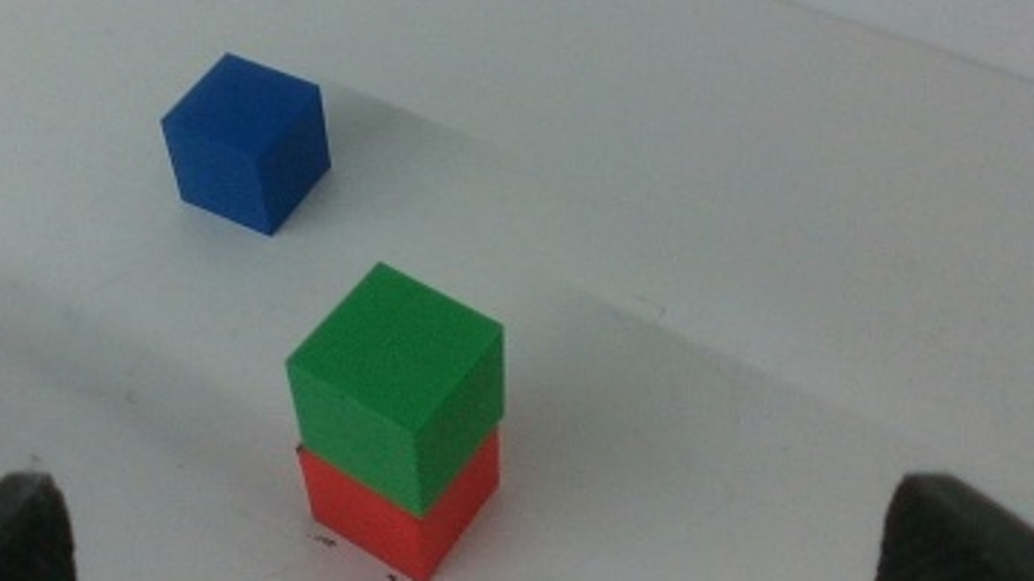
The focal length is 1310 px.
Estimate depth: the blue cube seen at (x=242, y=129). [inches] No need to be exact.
Looking through the camera, the blue cube seen at (x=242, y=129) is about 21 inches away.
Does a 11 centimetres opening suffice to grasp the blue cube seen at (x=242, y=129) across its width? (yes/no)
yes
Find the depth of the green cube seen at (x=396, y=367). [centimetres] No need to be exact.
From the lens, the green cube seen at (x=396, y=367) is about 40 centimetres away.
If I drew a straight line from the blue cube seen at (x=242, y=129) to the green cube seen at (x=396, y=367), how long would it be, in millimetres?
The estimated distance from the green cube seen at (x=396, y=367) to the blue cube seen at (x=242, y=129) is 176 millimetres.
